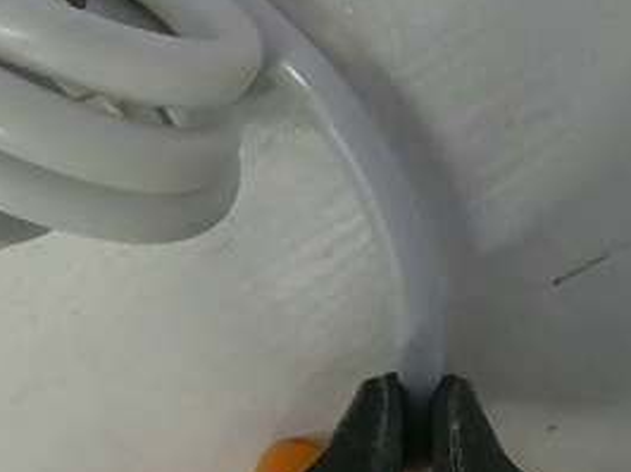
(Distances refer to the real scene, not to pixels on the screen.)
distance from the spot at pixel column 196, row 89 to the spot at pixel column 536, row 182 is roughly 5.1 centimetres
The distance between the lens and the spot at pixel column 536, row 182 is 12.9 centimetres.
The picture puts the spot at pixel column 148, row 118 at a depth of 10.6 centimetres.
